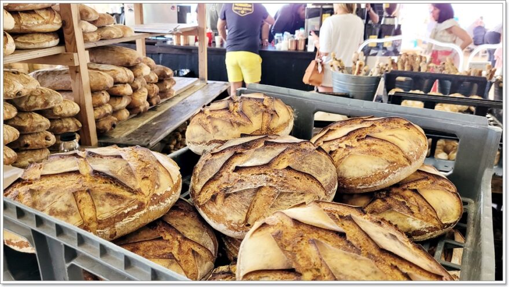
Query: What's the distance to the wooden table at 165,115 from the camera position?
A: 1.89 m
B: 3.06 m
C: 1.16 m
Result: B
Query: Please tell me the depth of the metal bucket at 355,85 as seen from the camera.
A: 1.46 m
B: 2.59 m
Result: B
Query: the depth at the man in dark t-shirt at 243,41?
A: 6.36 m
B: 4.37 m
Result: B
Query: Report the depth value at the wooden post at 78,72.
A: 2.39 m
B: 3.67 m
C: 1.56 m
D: 5.62 m
Result: A
Query: The brown leather handbag at 314,72 and the spot at 231,190: which is further from the camera?
A: the brown leather handbag at 314,72
B: the spot at 231,190
Result: A
Query: From the camera, how far is the spot at 92,185?
A: 2.59 m
B: 1.36 m
Result: B
Query: How far is the spot at 83,123 from me, looking through this camera?
A: 1.35 m
B: 2.47 m
Result: B
Query: What depth would a depth sensor at the camera report for the spot at 164,222?
A: 1.42 m
B: 0.94 m
Result: A
